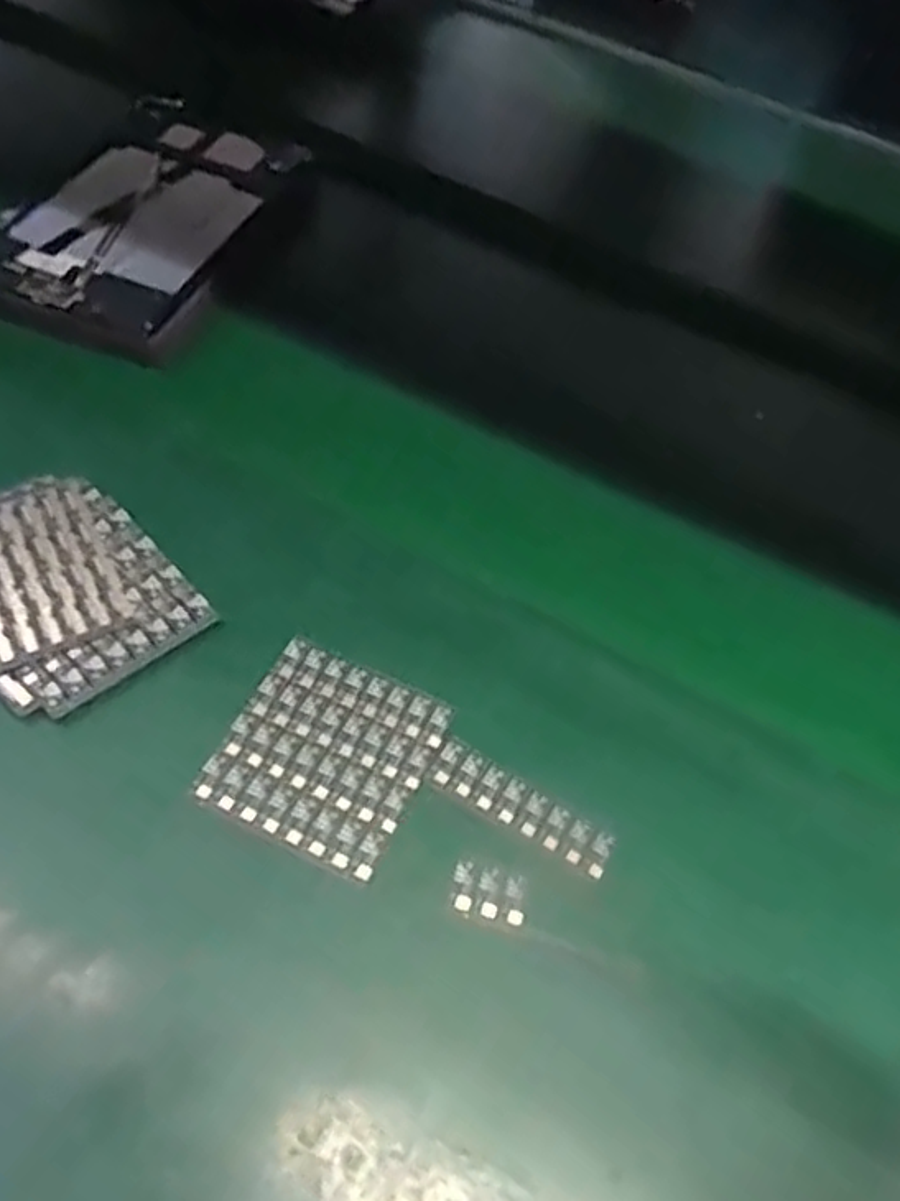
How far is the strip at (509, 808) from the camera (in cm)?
46.7
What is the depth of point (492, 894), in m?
0.438
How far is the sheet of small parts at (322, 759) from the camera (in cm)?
47.5
